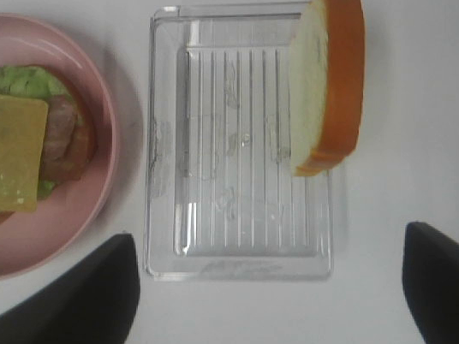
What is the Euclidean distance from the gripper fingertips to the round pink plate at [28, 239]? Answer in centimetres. Approx. 30 cm.
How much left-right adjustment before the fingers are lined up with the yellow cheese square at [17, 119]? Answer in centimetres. 18 cm to the left.
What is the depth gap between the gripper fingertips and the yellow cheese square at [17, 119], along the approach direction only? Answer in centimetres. Approx. 21 cm.
